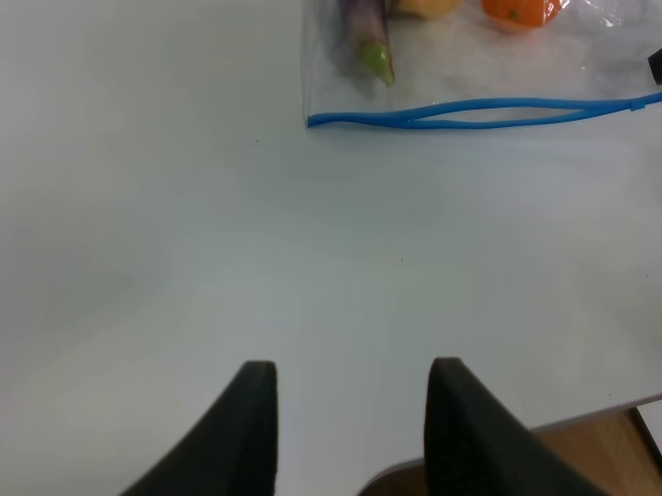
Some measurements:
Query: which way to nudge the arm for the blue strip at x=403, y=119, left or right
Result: Right.
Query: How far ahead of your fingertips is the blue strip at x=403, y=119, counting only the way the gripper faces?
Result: 35.6 cm.
